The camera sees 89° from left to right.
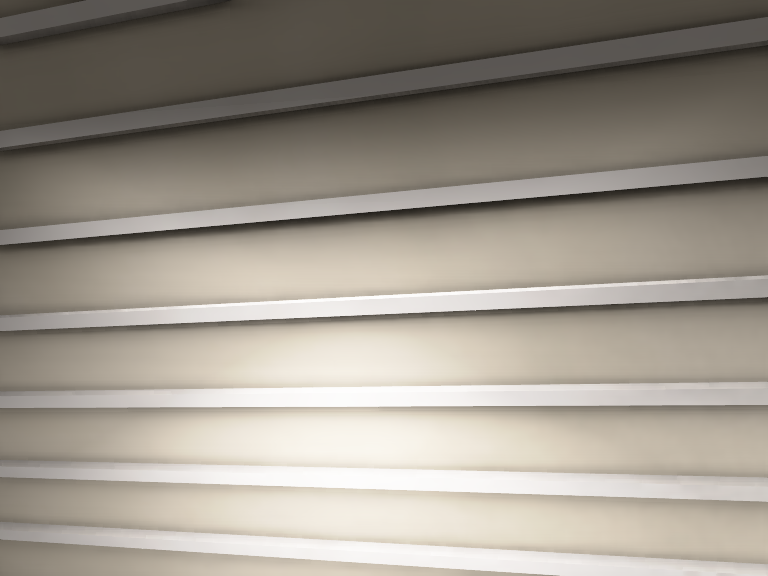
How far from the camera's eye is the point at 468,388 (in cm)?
39.9

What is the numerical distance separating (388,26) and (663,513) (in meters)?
0.543

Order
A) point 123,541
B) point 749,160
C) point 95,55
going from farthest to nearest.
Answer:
point 123,541 > point 95,55 > point 749,160

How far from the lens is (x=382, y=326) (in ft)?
1.331

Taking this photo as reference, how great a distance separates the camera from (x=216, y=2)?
1.184 feet

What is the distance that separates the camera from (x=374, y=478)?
432 mm

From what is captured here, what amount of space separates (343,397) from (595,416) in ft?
0.837

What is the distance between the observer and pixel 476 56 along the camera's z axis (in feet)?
1.112

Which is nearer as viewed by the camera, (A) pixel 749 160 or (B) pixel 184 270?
(A) pixel 749 160

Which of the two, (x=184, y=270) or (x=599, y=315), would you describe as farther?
(x=184, y=270)

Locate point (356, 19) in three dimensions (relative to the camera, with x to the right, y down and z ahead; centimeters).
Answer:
(-2.4, -23.7, 34.7)

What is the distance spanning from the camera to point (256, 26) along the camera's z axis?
1.185ft

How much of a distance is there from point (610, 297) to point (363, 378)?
0.826 ft

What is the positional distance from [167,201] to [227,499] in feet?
1.186

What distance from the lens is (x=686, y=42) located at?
11.94 inches

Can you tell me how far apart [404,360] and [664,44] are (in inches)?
13.63

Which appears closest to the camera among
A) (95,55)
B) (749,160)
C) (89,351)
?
(749,160)

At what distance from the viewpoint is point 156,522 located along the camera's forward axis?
0.513m

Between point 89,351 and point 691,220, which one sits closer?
point 691,220

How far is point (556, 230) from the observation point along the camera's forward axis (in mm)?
360

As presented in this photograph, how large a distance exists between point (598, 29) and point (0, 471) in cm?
84.0

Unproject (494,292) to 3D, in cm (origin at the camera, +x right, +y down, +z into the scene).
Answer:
(10.4, 0.4, 36.9)

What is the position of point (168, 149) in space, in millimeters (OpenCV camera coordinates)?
(-219, -141, 400)
